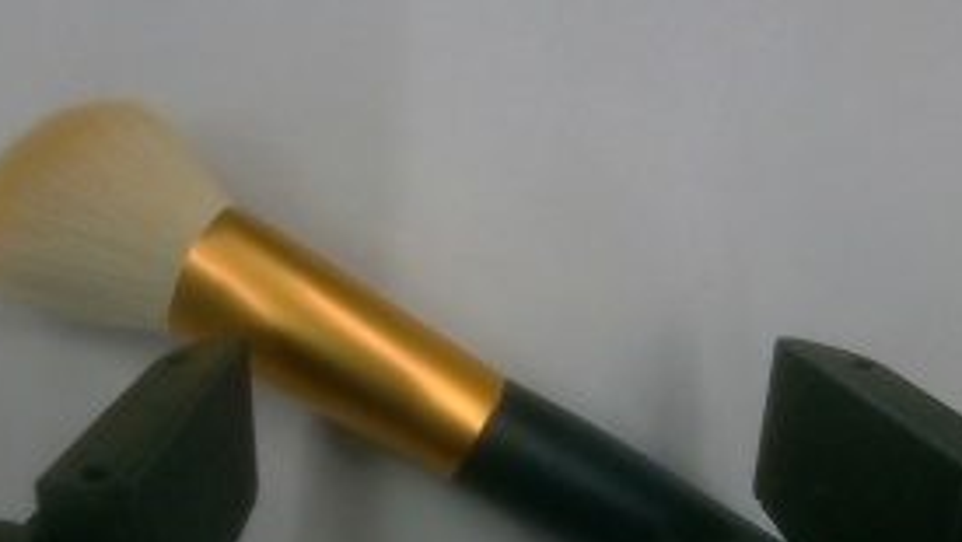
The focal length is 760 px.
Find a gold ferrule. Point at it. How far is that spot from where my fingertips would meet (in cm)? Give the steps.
Where the fingertips would meet: at (495, 376), depth ≈ 11.2 cm
Gold ferrule: at (348, 351), depth ≈ 10.6 cm
Forward = object depth - fingertip depth = 10.6 - 11.2 = -0.6 cm
Right of the fingertips ≈ -2.1 cm
Down from the fingertips ≈ -0.4 cm
Straight-line distance = √(forward² + right² + down²) = √((-0.6)² + (-2.1)² + (-0.4)²) = 2.2 cm
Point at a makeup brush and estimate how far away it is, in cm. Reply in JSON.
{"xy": [110, 236], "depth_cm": 10.2}
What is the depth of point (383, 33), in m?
0.13
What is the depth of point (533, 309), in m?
0.13
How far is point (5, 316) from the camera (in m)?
0.12
